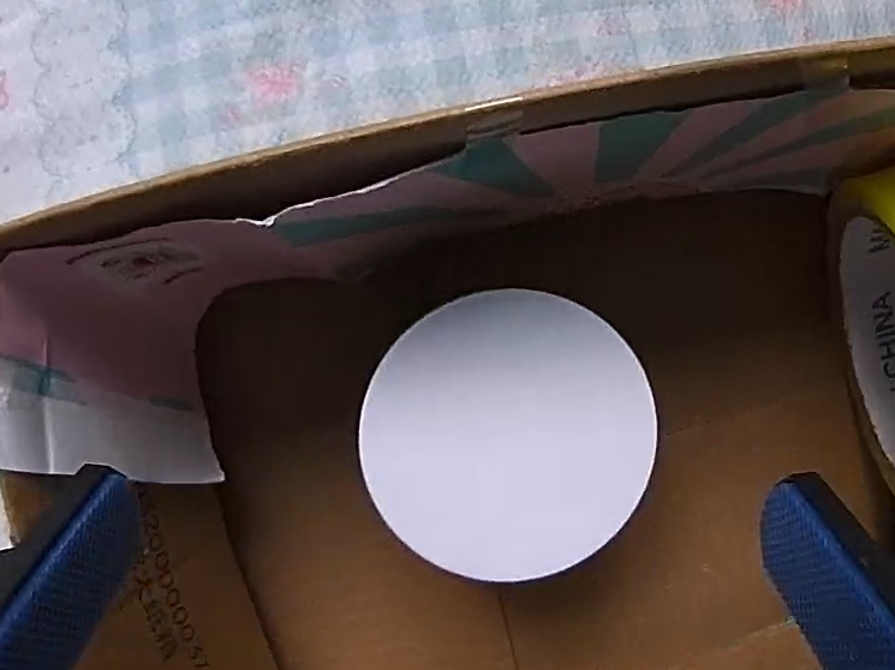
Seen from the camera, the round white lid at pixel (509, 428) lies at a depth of 16.3 centimeters.
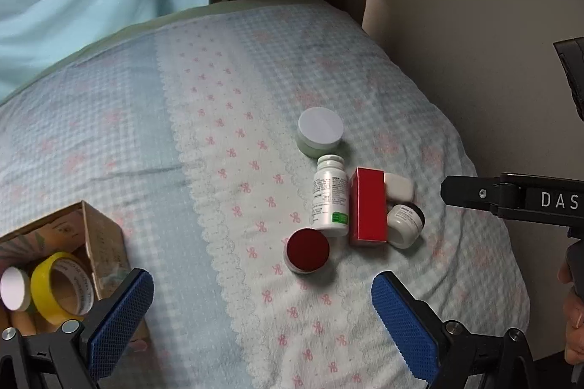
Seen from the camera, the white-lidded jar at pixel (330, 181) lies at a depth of 32.8 centimeters.
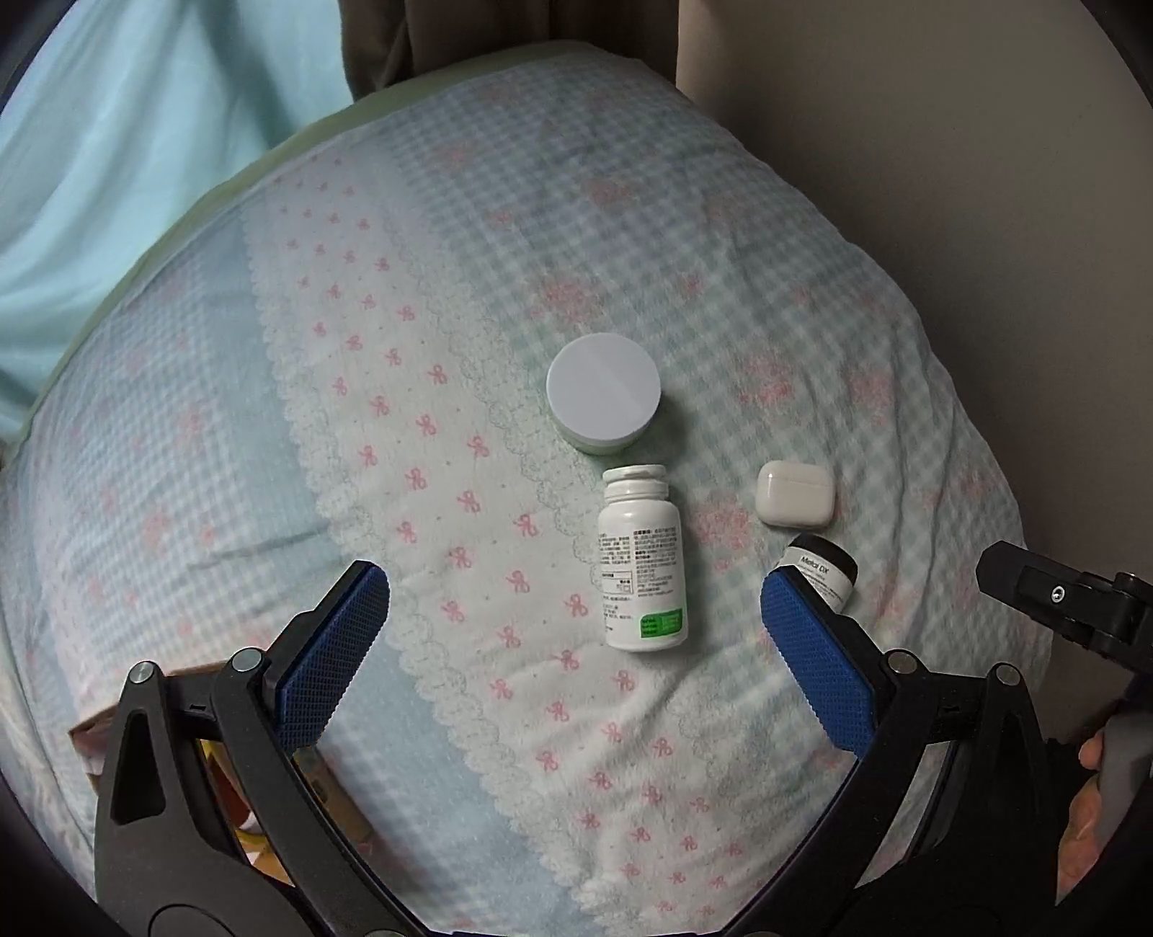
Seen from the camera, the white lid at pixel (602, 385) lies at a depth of 26.2 centimeters.
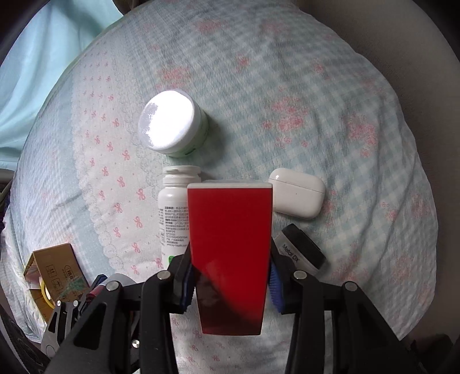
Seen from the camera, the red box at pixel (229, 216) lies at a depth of 8.2 centimeters.
